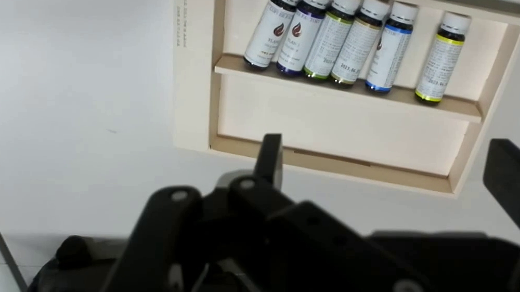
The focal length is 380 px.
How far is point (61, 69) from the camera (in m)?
0.372
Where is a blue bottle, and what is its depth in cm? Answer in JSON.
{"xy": [392, 48], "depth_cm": 32.1}
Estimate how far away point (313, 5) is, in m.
0.310
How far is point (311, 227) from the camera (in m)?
0.089
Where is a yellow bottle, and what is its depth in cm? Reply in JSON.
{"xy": [441, 66], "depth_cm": 32.5}
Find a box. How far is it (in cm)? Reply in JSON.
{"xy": [334, 121], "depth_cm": 37.5}
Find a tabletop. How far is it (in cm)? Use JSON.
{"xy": [84, 48], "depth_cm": 36.1}
